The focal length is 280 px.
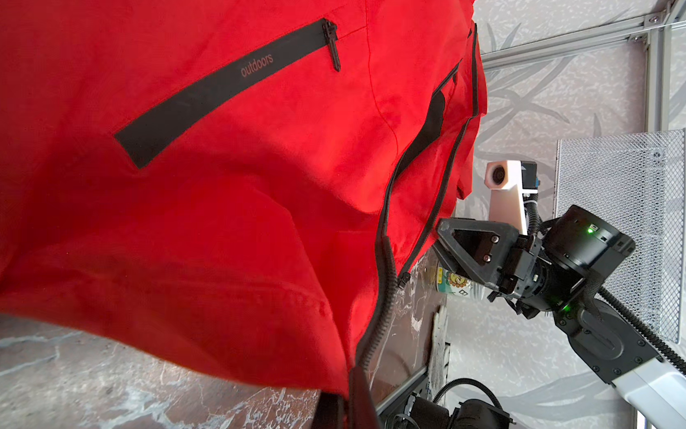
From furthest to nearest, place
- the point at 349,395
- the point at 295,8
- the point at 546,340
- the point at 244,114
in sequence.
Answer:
the point at 546,340, the point at 295,8, the point at 244,114, the point at 349,395

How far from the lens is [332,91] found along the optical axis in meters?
0.22

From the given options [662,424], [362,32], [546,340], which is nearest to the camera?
[362,32]

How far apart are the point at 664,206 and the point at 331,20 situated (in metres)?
0.72

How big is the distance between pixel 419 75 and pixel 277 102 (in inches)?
7.14

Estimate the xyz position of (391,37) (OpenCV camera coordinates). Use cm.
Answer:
(4.5, -15.1, 25.8)

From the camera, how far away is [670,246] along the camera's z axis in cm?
50.9

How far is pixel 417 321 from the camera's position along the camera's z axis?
494 mm

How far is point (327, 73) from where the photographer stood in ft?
0.69

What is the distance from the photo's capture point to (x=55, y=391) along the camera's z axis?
11.6 centimetres

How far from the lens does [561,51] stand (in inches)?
27.01

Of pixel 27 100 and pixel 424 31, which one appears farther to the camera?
pixel 424 31

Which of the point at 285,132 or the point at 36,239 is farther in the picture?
the point at 285,132

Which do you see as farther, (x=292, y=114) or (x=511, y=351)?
(x=511, y=351)

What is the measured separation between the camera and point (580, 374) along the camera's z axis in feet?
1.88

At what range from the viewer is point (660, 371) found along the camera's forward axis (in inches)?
10.49

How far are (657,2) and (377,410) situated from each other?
35.71 inches

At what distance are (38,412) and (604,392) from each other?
33.18 inches

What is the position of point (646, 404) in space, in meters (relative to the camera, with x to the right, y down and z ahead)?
(0.313, 0.183, 0.273)

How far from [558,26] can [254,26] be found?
809 mm

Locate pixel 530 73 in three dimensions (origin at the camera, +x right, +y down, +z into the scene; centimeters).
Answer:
(49.2, -34.2, 72.7)

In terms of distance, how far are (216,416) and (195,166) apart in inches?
5.91

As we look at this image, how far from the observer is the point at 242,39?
0.516 feet
